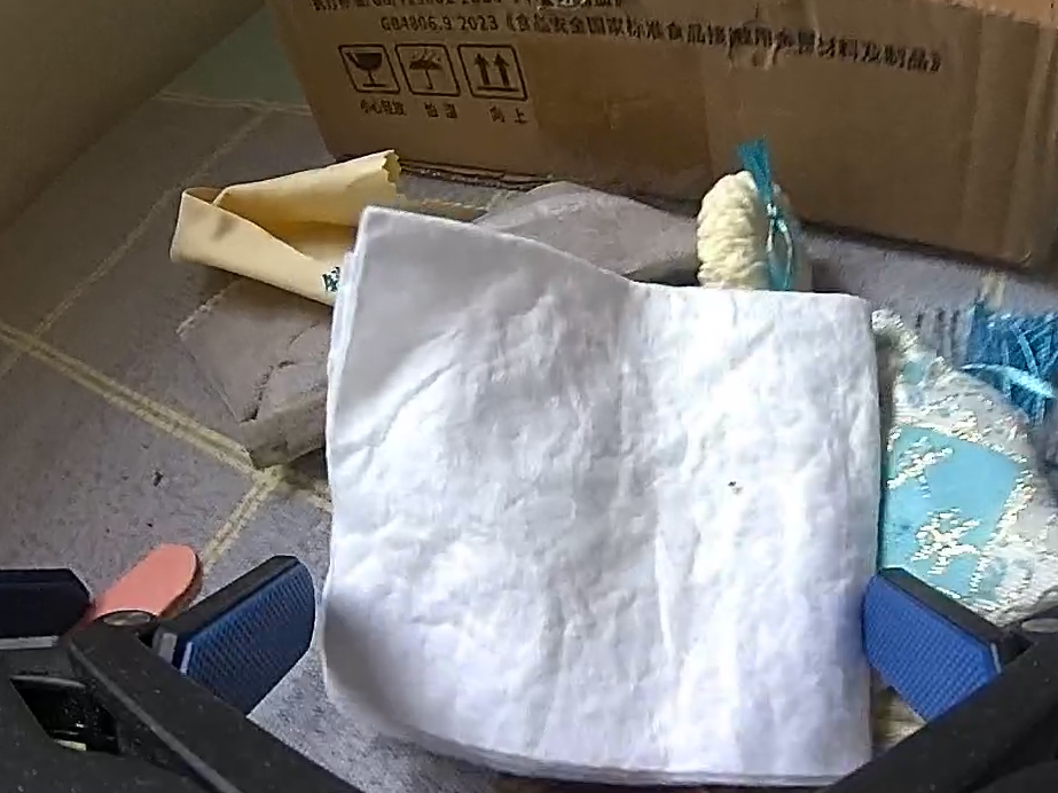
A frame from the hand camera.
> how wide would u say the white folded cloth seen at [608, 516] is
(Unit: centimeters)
I'd say 10 centimeters.
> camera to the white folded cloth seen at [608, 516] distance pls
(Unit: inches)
Around 6 inches.
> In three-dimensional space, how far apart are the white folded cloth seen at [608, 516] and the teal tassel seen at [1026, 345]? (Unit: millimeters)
My estimate is 113 millimeters.
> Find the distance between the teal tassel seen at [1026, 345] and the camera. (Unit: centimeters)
19 centimeters or so.
